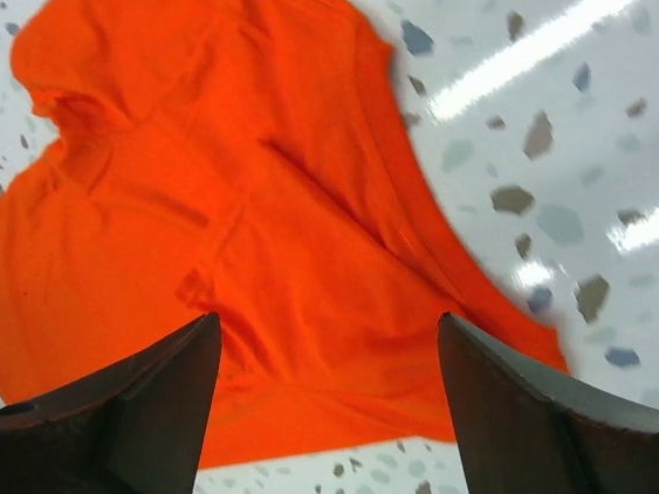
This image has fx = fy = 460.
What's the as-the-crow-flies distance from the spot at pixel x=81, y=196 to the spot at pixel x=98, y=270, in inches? Approximately 2.7 inches
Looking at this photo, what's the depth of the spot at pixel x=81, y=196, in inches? Approximately 15.4 inches
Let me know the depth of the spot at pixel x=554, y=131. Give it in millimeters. Approximately 229 millimeters
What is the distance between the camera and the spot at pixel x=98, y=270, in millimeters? Approximately 410 millimeters
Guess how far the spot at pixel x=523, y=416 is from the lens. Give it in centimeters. Approximately 8.2 centimeters
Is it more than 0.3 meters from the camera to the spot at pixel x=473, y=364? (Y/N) N
